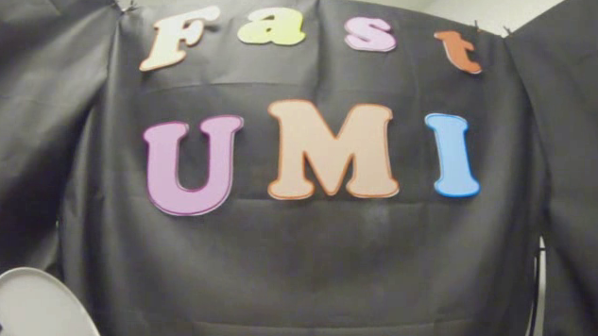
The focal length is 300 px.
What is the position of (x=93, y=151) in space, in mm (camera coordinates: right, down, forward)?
(-677, -96, 832)

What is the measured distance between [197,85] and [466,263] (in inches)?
40.81

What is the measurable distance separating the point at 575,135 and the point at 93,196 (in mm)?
1609

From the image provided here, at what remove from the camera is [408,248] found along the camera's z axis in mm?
758

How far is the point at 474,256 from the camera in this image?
721 millimetres

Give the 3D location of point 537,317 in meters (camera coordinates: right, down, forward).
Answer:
(0.877, 0.594, 0.723)

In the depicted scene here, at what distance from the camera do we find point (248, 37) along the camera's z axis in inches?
40.66

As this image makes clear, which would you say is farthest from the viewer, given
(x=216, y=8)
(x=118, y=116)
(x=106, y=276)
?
(x=216, y=8)

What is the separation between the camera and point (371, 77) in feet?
3.168

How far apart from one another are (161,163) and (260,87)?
0.401 metres

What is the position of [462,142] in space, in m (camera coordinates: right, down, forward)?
(0.514, -0.110, 0.874)

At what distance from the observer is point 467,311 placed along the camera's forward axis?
66.4cm

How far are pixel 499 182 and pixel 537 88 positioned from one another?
0.568 meters

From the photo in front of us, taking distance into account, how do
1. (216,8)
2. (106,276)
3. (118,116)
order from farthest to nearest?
(216,8) → (118,116) → (106,276)

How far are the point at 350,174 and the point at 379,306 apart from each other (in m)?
0.416

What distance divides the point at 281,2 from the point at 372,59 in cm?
52.4

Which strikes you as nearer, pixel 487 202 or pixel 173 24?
pixel 487 202

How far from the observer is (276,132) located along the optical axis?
34.47 inches

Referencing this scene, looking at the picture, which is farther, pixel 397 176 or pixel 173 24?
pixel 173 24

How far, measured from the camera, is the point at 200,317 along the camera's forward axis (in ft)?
2.236

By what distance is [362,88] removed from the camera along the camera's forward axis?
3.094 ft

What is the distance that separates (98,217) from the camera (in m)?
0.784
